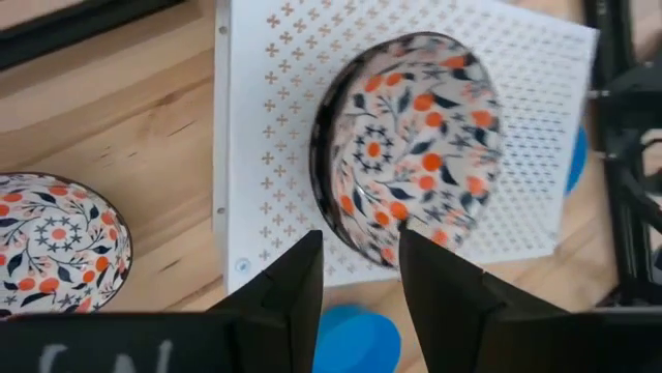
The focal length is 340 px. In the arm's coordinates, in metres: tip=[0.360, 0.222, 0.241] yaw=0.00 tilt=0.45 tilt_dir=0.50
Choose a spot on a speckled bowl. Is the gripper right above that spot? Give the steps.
Speckled bowl: at (65, 237)
Going straight down, the gripper lands at: (279, 196)
Error right in the picture ≈ -0.154 m
Error up in the picture ≈ -0.044 m
Picture right, in the arm's axes = (cos(yaw), sin(yaw)) = (cos(0.00), sin(0.00)) = (1.000, 0.000)
Picture up, in the arm's axes = (-sin(yaw), cos(yaw)) = (0.000, 1.000)
Move = error right * picture right + error up * picture up = -0.154 * (1.000, 0.000) + (-0.044) * (0.000, 1.000) = (-0.154, -0.044) m
Target = tip + move = (0.360, 0.222) + (-0.154, -0.044) = (0.206, 0.178) m
Distance to move = sqrt((-0.154)^2 + (-0.044)^2) = 0.160 m
Lined up (within 0.02 m)? 0.160 >= 0.02, so no
